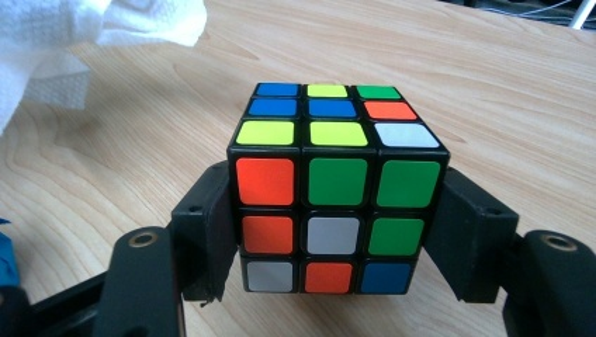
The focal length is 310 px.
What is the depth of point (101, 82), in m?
0.261
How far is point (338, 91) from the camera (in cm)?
10.0
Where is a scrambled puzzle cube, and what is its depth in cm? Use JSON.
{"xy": [338, 157], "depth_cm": 7.3}
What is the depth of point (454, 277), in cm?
7.6
